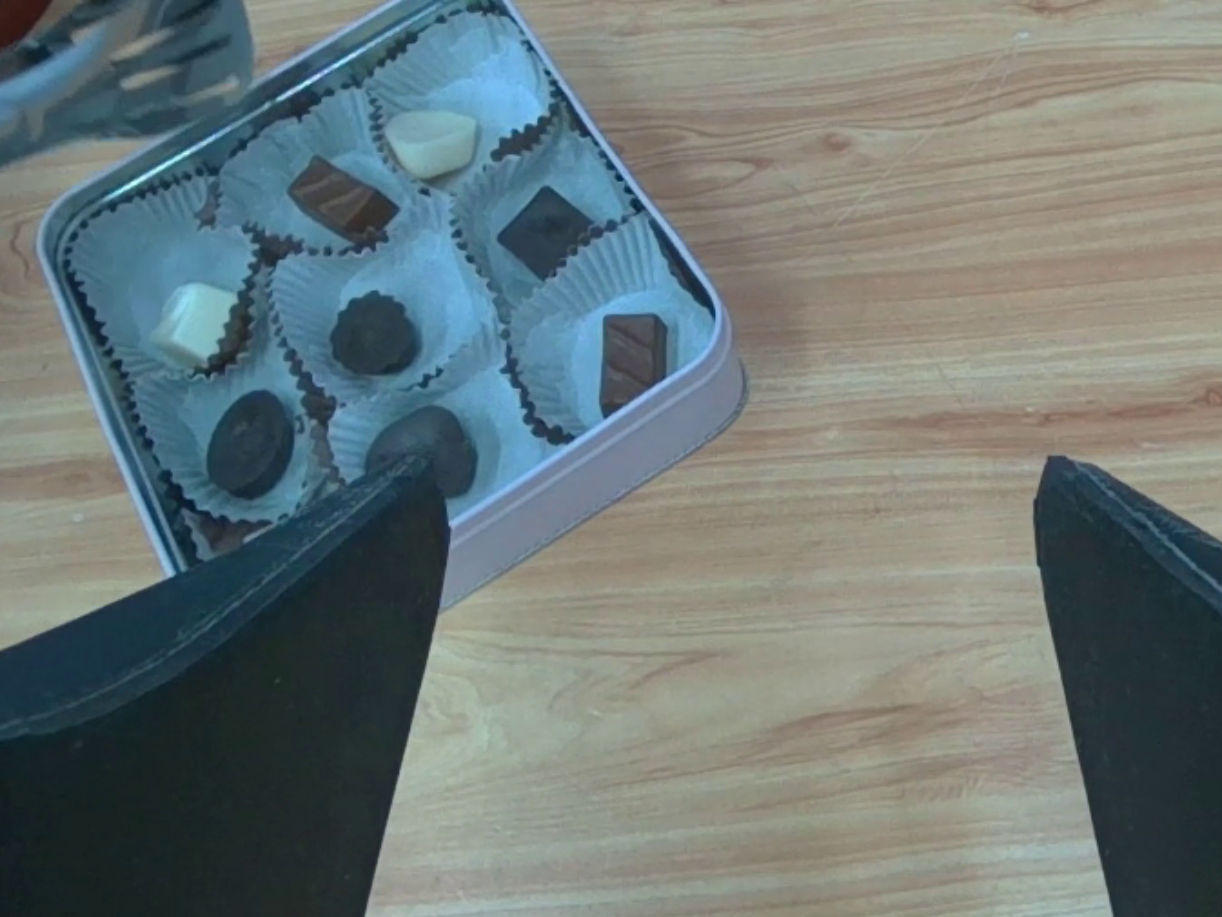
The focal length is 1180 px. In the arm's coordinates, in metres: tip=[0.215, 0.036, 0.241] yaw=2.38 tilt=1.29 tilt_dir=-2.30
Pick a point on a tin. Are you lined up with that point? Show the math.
Tin: pixel (618, 482)
Going straight down, the gripper lands at: (830, 709)
Gap right in the picture ≈ -0.066 m
Gap up in the picture ≈ 0.070 m
Picture right, in the arm's axes = (cos(yaw), sin(yaw)) = (cos(2.38), sin(2.38)) = (-0.724, 0.690)
Picture up, in the arm's axes = (-sin(yaw), cos(yaw)) = (-0.690, -0.724)
Move = gap right × picture right + gap up × picture up = -0.066 × (-0.724, 0.690) + 0.070 × (-0.690, -0.724) = (-0.001, -0.096) m
Goal = tip + move = (0.215, 0.036) + (-0.001, -0.096) = (0.214, -0.060) m
Length of the move = √((-0.001)² + (-0.096)²) = 0.096 m
Lined up (within 0.02 m)? 0.096 ≥ 0.02, so no
